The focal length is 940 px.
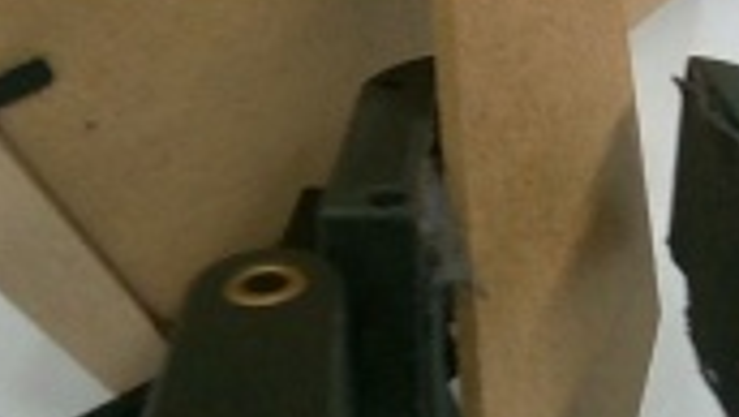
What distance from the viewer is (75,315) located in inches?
4.55

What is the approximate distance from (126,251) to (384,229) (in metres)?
0.052

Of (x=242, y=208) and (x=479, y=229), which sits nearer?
(x=479, y=229)

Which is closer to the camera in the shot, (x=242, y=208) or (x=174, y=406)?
(x=174, y=406)

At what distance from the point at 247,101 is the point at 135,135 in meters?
0.015

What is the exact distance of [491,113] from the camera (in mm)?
83

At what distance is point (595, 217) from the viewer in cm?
10.5

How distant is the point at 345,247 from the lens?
73mm

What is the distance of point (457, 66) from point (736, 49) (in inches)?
4.17

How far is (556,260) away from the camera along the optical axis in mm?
105

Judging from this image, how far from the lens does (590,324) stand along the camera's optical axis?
0.103m

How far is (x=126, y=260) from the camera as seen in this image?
0.378 ft

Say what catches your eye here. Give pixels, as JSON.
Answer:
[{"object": "fold-out stand leg", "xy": [539, 156]}]

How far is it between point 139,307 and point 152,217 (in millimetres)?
13

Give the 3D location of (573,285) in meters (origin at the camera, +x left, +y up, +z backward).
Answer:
(-0.023, -0.009, -0.104)

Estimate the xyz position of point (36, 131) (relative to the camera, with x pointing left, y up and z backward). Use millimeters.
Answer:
(33, 8, -97)

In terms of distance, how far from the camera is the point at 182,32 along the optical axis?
102 millimetres
